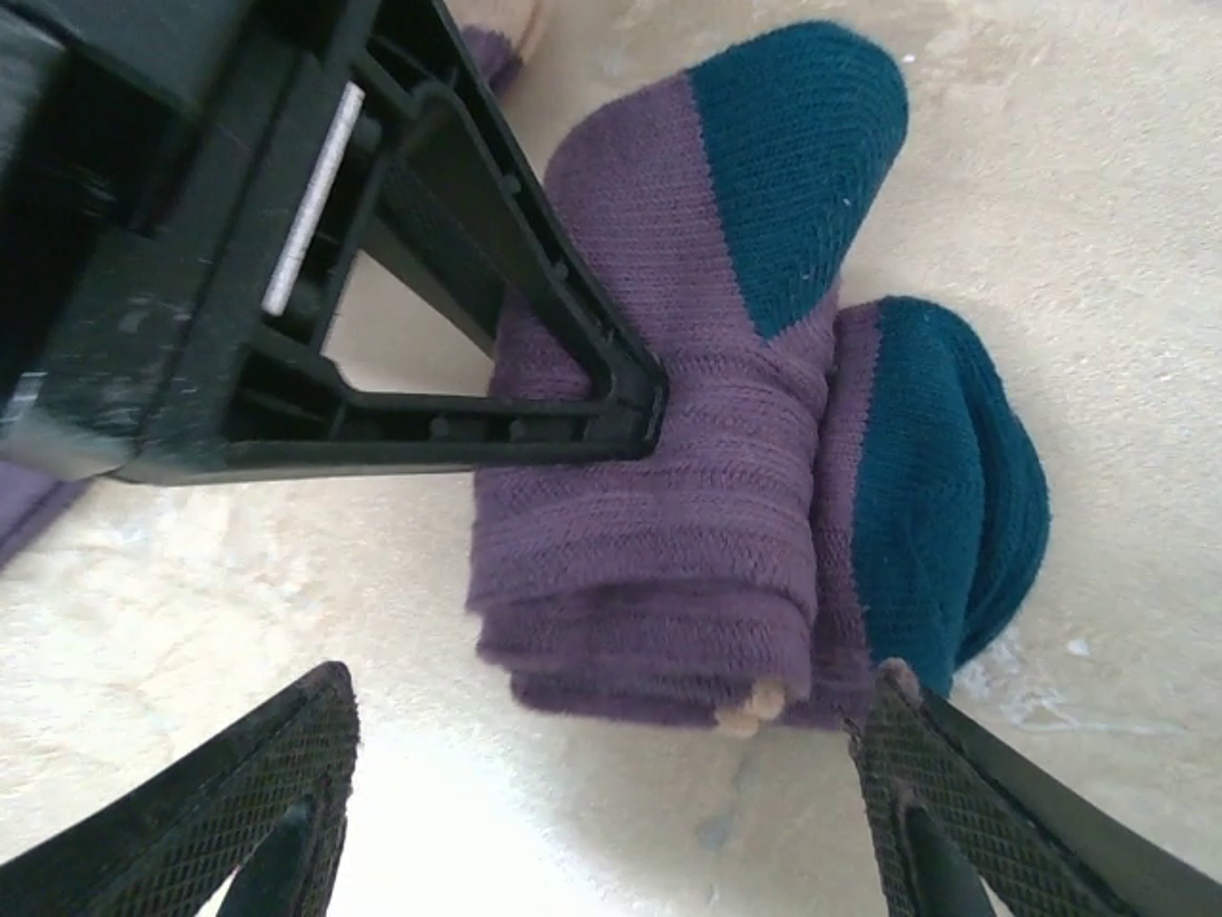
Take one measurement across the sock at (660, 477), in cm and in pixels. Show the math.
Physical span ≈ 10.7 cm
Edges: (620, 716), (734, 47)
Apparent span = √((734 − 620)² + (716 − 47)²) = 679 px
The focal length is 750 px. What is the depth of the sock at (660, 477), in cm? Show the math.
Distance = focal length × physical span / apparent span = 750 × 10.7 / 679 = 11.8 cm
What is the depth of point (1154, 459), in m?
0.142
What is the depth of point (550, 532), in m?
0.120
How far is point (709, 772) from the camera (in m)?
0.143
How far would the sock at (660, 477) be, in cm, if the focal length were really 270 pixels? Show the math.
Distance = focal length × physical span / apparent span = 270 × 10.7 / 679 = 4.3 cm
